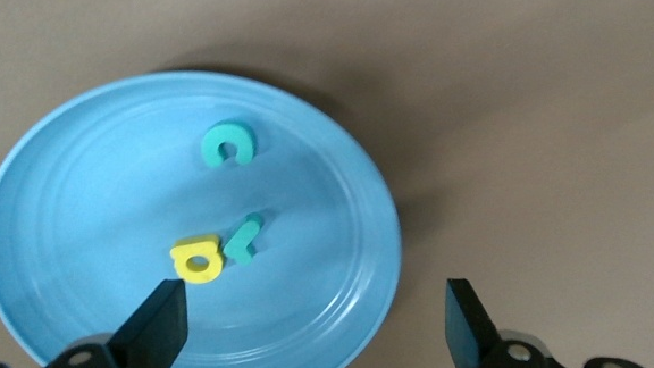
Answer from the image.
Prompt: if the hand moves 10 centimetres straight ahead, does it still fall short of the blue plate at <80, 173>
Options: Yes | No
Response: No

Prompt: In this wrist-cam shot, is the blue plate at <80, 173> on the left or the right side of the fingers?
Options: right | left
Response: left

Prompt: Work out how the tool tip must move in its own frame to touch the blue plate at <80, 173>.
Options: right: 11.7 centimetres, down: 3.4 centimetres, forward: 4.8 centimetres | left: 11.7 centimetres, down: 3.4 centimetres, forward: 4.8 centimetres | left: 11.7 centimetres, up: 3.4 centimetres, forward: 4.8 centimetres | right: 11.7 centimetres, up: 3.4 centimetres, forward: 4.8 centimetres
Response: left: 11.7 centimetres, up: 3.4 centimetres, forward: 4.8 centimetres

